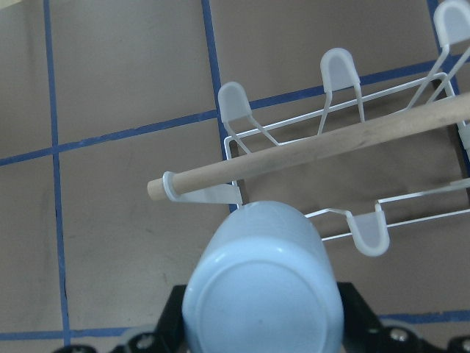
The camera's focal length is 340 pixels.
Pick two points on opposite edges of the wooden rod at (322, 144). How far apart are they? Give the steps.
Actual span: about 1.3 cm
Opposite edges: (320, 134), (326, 156)
Span in the image = sqrt((326 - 320)^2 + (156 - 134)^2) = 23 px
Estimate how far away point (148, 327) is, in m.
0.396
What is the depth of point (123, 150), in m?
0.430
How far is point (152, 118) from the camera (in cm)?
42.3
